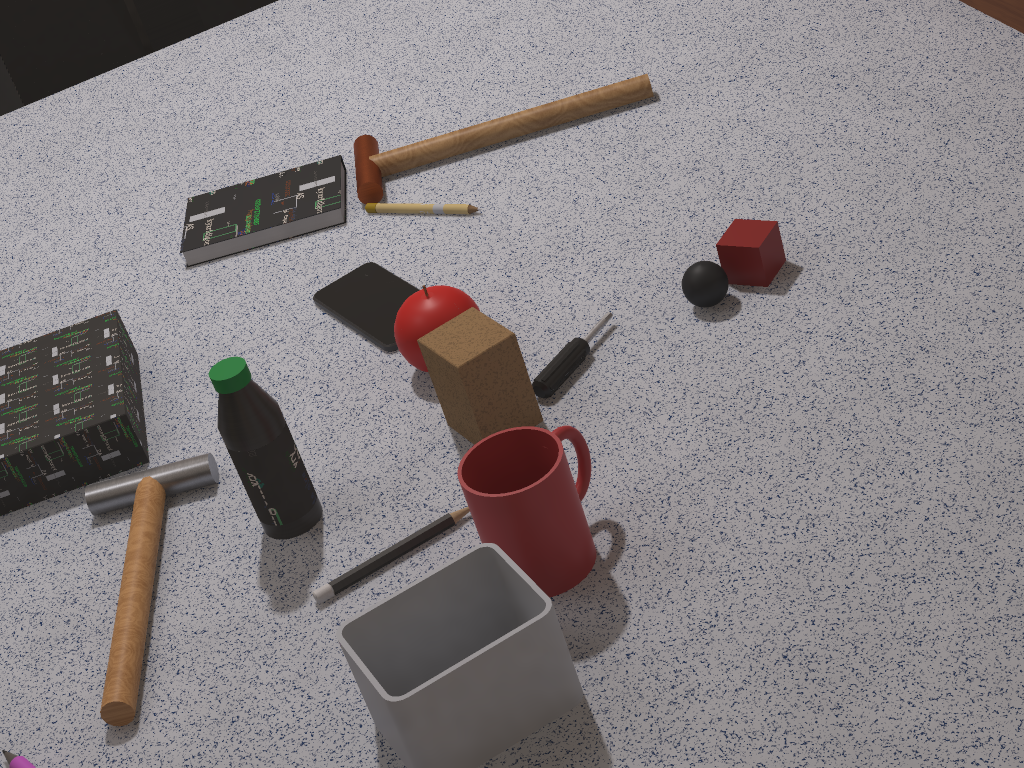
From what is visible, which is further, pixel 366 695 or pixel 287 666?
pixel 287 666

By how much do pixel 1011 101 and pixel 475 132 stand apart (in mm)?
538

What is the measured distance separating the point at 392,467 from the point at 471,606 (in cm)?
25.8

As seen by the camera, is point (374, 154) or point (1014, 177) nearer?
point (1014, 177)

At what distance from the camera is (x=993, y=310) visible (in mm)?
1486

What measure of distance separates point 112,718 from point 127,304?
0.624 metres

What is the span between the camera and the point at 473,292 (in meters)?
1.722

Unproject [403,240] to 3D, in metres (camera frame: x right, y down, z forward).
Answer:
(-0.107, -0.141, 1.837)

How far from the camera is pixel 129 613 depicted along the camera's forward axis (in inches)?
56.28

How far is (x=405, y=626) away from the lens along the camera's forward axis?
1.281m

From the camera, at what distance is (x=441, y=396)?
1534 mm

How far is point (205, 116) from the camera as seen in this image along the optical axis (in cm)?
220.7

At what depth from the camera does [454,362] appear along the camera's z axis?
146.9 centimetres

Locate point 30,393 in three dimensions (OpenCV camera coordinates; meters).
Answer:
(-0.432, 0.009, 1.680)

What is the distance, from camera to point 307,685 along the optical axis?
53.00 inches

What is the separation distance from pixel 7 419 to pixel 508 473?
523mm

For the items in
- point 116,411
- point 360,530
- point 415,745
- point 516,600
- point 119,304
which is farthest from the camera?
point 119,304
